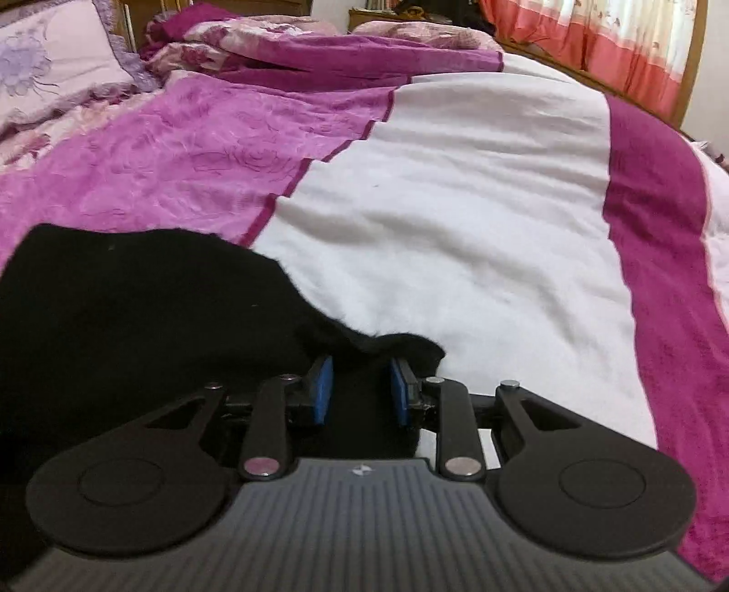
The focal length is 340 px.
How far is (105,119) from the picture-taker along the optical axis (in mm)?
403

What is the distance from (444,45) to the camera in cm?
46.3

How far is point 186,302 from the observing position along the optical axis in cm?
13.3

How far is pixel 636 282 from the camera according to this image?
9.41 inches

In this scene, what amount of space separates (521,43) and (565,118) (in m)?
2.122

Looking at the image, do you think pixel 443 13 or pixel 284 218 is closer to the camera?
pixel 284 218

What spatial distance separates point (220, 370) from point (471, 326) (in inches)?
5.36

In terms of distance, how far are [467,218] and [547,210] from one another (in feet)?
0.368

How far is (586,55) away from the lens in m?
1.468

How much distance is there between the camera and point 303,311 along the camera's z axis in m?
0.154

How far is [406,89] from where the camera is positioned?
42.8 cm

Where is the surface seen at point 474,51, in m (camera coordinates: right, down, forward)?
(0.175, -0.370, 0.425)

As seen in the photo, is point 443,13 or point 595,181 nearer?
point 595,181

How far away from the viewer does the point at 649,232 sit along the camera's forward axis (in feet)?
0.960

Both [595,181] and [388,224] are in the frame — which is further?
[595,181]

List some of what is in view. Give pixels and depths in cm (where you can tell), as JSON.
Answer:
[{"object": "garment", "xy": [136, 310], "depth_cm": 12.3}, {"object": "white band", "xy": [455, 205]}]

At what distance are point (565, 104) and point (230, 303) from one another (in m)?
0.440

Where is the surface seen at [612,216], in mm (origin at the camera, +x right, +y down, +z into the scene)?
(284, -80, 308)
